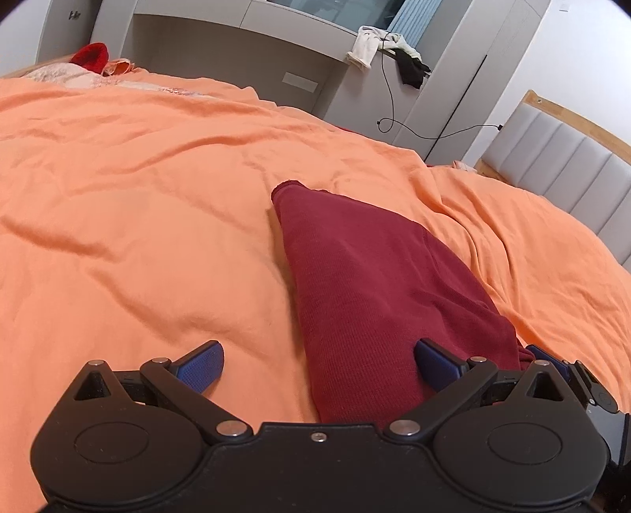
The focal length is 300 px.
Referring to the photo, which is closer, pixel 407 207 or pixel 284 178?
pixel 284 178

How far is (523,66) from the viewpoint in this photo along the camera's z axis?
128.0 cm

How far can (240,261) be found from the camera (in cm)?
22.0

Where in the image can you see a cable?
(414, 130)

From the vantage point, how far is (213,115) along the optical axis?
436mm

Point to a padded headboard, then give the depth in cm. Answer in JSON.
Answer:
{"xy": [560, 166], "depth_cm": 89.8}

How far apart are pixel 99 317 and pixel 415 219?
0.397m

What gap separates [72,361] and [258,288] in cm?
13.4

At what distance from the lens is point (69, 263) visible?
144 millimetres

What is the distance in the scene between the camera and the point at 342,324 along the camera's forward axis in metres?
0.168

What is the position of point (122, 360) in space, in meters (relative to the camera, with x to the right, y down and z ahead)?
(-0.105, 0.046, 0.127)

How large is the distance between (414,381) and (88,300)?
184mm

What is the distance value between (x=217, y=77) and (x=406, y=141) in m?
1.399

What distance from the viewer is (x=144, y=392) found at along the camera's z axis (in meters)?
0.083

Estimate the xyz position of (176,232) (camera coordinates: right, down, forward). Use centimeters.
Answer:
(-11.5, -3.3, 21.4)

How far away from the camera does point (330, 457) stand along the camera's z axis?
54 mm

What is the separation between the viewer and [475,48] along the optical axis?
1287 millimetres

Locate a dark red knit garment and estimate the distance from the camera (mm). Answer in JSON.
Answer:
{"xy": [367, 276], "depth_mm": 196}

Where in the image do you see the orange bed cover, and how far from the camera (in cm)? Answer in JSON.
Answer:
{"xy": [138, 197], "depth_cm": 22.6}

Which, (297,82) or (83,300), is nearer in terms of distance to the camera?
(83,300)

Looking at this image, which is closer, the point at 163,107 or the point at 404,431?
the point at 404,431
